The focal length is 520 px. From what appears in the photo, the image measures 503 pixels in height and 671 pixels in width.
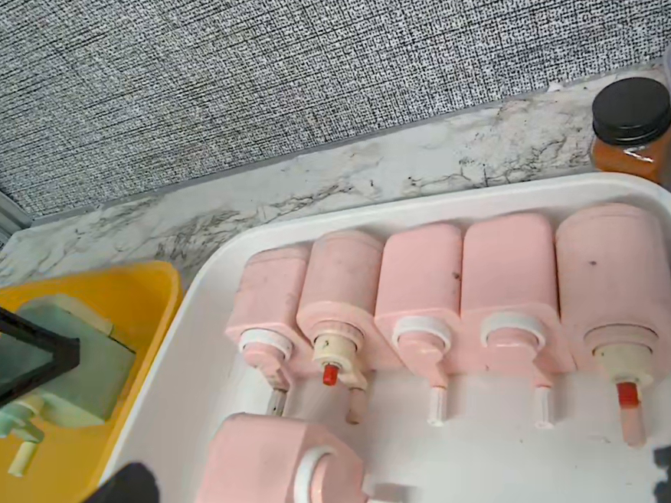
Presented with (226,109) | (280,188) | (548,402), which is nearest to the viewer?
(548,402)

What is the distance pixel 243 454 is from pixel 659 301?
0.231 meters

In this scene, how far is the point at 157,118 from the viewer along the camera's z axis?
0.689 m

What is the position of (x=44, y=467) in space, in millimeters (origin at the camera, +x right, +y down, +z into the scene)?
(-251, 174, 512)

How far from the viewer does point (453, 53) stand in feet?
1.674

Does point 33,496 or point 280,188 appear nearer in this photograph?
point 33,496

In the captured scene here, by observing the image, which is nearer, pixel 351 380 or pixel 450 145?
pixel 351 380

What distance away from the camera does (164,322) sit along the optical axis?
16.70 inches

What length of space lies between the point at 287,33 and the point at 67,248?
16.65 inches

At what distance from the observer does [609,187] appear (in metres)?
0.285

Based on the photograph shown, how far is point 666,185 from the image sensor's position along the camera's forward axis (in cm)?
28.6

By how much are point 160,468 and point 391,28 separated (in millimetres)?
414

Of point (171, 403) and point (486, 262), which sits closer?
point (486, 262)

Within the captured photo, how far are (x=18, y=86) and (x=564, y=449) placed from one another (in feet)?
2.453

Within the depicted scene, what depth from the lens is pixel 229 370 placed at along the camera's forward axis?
0.441m

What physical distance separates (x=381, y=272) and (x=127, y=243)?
46.0 cm

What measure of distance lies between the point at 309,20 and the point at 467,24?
16.6cm

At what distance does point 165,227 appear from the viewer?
672 millimetres

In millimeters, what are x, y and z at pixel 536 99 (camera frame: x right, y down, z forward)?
(198, -140, 472)

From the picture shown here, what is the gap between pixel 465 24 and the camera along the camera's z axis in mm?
487

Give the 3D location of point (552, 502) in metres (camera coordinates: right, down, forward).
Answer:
(0.121, 0.128, 0.281)

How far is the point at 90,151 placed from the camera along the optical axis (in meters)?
0.767

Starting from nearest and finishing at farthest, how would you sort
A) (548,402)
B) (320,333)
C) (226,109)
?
(548,402) → (320,333) → (226,109)
